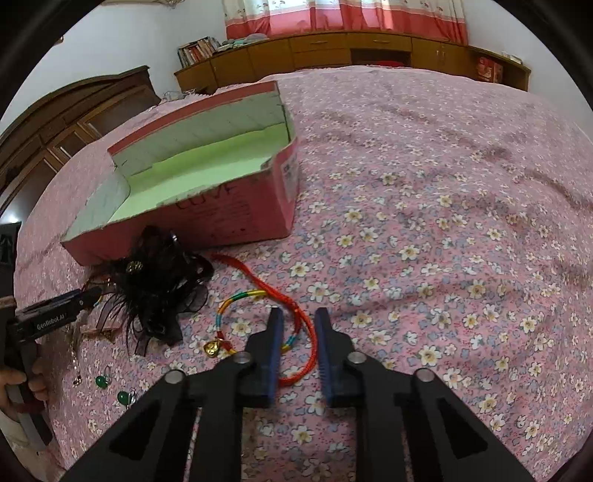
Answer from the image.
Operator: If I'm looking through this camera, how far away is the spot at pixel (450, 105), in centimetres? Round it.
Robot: 22 cm
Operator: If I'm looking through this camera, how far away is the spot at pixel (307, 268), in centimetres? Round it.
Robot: 13 cm
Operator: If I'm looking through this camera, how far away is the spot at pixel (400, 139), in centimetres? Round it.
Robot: 19 cm
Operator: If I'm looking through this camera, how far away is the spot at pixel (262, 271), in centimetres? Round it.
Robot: 14 cm
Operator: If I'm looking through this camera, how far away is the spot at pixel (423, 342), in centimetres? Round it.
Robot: 9 cm
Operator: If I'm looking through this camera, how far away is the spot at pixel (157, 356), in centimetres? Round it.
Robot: 11 cm
